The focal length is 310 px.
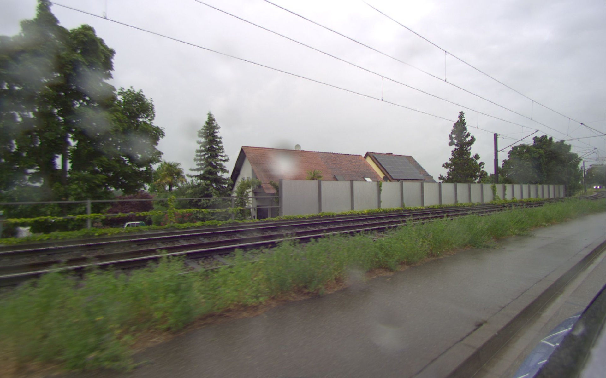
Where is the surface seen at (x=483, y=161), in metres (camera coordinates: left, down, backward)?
(-27.62, -3.51, -46.82)

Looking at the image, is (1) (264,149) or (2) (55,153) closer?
(2) (55,153)

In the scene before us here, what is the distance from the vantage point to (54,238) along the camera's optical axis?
9070mm

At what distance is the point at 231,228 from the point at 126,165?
6187 mm

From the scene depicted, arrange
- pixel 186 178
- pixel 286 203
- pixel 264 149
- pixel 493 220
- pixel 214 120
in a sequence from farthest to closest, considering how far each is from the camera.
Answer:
pixel 264 149 > pixel 186 178 > pixel 214 120 > pixel 286 203 > pixel 493 220

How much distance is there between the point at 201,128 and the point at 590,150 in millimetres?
59893

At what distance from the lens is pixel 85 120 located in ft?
35.0

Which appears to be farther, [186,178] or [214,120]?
[186,178]

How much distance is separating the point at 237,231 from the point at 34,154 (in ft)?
29.7

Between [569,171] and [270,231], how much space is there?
6073cm

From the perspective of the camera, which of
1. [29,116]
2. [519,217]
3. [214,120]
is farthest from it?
[214,120]

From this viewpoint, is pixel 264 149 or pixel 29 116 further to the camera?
pixel 264 149

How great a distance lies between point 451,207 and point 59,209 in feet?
74.7

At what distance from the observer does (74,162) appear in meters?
11.5

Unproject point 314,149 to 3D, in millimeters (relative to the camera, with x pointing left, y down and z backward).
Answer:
(-2007, -4327, -39612)

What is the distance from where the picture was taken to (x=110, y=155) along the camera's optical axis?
39.8 ft

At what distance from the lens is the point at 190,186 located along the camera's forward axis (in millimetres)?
24984

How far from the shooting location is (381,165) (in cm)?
4567

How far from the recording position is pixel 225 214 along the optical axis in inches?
929

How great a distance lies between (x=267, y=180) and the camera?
30.8 metres

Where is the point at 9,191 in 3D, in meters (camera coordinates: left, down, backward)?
(9.10, 0.18, -9.85)

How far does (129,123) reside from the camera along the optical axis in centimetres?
1313

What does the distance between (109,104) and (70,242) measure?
6054 millimetres
